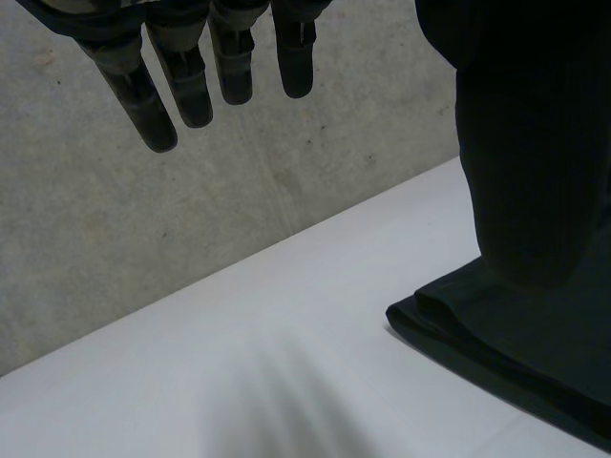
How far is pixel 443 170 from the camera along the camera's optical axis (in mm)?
788

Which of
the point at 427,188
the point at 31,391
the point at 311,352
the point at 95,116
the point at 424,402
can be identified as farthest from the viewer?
the point at 427,188

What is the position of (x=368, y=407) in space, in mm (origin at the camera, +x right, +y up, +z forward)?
(45, -127, 269)

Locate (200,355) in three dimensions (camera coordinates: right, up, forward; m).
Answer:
(-0.118, -0.137, 0.416)

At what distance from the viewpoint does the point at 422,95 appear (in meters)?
0.79

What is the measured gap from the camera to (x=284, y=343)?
0.39 metres

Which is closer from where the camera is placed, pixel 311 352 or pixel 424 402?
pixel 424 402

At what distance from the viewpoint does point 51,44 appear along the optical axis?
550 mm

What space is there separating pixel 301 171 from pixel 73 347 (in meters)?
0.49

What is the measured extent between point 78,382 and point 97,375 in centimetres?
2.8

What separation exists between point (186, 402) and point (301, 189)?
1.523 ft

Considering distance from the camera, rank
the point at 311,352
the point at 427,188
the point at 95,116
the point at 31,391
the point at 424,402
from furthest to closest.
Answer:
1. the point at 427,188
2. the point at 95,116
3. the point at 31,391
4. the point at 311,352
5. the point at 424,402

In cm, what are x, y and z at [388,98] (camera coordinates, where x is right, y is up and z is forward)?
(16.7, 27.3, 76.3)

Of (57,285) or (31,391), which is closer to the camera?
(31,391)

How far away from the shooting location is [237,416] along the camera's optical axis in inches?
11.90

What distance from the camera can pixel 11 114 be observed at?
54.6 centimetres

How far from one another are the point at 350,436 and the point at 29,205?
58.5 cm

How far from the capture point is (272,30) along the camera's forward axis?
66.0 cm

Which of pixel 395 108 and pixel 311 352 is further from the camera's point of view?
pixel 395 108

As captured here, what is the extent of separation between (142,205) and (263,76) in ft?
1.02

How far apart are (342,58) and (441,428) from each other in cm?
66.3

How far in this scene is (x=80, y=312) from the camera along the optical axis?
618 mm

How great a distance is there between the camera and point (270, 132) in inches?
27.08
